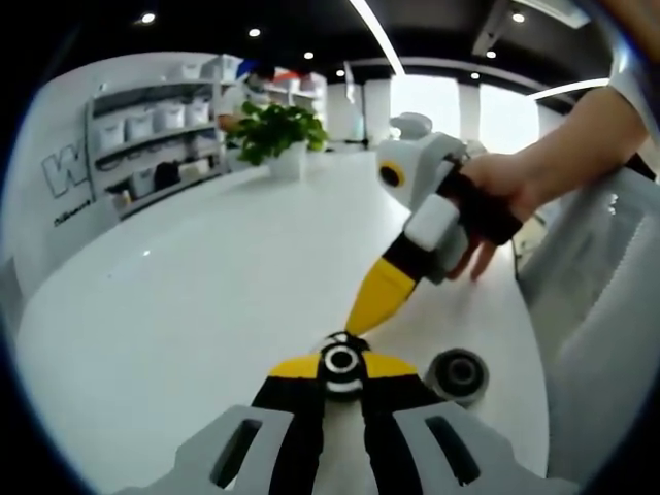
Q: How far into the scene is the point at column 165, row 246, counting from the camera, in millimetres? Number only.
A: 315
Q: What depth does the camera see the small metal wheel at column 340, row 359 at, in millimetres? Number only.
A: 115
Q: Which of these is closer to the viewer: the point at column 439, row 223 or the potted plant at column 270, row 126?
A: point at column 439, row 223
Q: How far do you reckon the potted plant at column 270, row 126 is from the small metal wheel at column 340, row 359, in millimetres? Number only.
A: 703
Q: Along the viewing direction, how far away is the point at column 469, row 336, in millimetres? Number only.
A: 143
Q: In terms of distance from the camera, does the point at column 222, row 232 exceed the point at column 344, row 246? Reply YES or NO.
A: YES
Q: how far the point at column 352, row 243 from the point at column 165, row 246
(in millimetres) Number only.
A: 337
